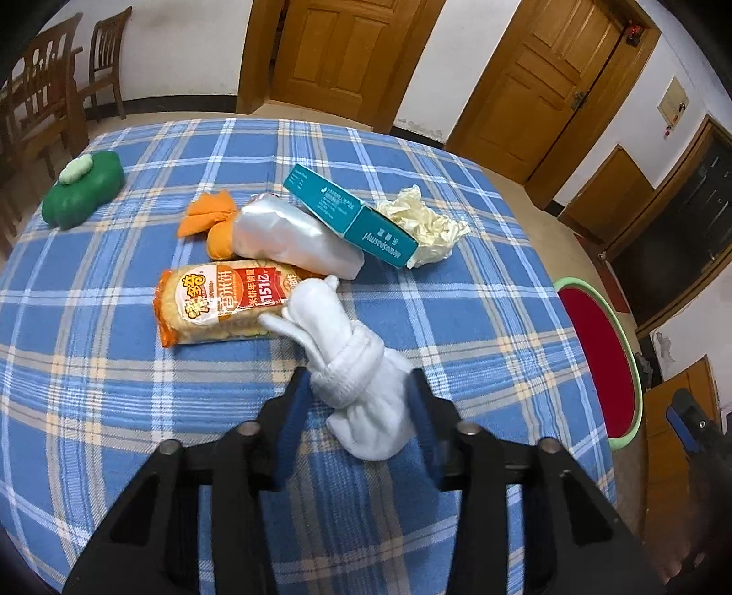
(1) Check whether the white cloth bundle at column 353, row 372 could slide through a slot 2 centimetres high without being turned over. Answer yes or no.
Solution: no
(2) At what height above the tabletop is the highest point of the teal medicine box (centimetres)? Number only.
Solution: 6.4
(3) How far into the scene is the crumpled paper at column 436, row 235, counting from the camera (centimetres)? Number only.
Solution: 17.3
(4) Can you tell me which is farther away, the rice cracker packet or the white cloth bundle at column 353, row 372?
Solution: rice cracker packet
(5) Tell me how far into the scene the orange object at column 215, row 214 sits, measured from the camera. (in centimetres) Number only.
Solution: 16.0
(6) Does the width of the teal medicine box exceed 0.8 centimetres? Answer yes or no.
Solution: yes
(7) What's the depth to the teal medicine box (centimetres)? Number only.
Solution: 12.1
